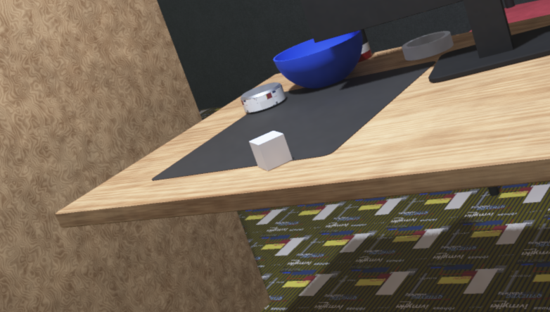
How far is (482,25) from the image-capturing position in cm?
133.4

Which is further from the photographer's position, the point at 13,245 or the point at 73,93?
the point at 73,93

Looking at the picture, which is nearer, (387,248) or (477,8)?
(477,8)

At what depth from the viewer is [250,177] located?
118.9 centimetres

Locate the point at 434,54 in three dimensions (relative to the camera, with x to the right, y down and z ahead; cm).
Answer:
(29.7, -18.9, 154.1)

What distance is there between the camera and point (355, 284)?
2.184 m

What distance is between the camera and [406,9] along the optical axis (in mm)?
1390

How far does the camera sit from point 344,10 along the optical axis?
4.677 feet

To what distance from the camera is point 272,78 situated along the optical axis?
6.186ft

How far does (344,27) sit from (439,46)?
21.4cm

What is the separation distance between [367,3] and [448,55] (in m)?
0.174

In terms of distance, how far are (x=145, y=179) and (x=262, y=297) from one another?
3.035 feet

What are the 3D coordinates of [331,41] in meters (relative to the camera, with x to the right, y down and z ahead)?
(0.116, -0.234, 1.697)

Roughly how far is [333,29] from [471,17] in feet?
0.796

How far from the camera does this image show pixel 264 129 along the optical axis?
1.433 metres

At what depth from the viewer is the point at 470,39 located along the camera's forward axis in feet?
5.117
